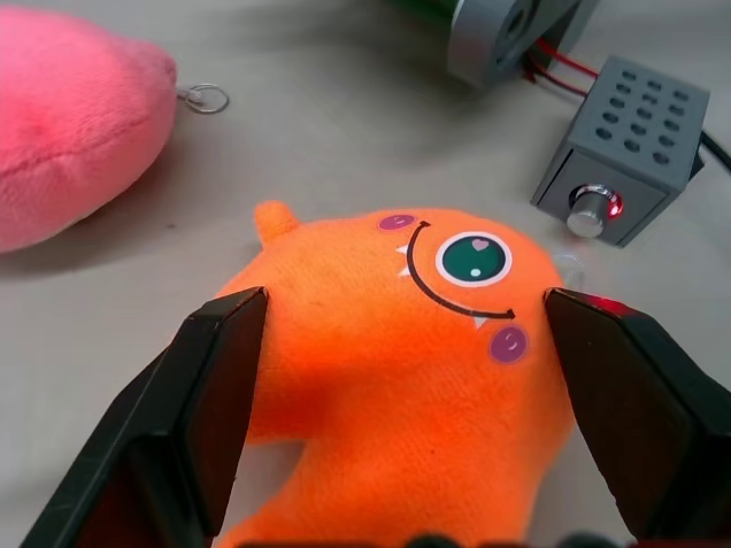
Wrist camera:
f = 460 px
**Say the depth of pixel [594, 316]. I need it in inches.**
3.3 inches.

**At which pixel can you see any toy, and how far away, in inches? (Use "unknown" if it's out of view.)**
[402, 354], 3.8 inches

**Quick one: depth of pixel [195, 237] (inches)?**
5.9 inches.

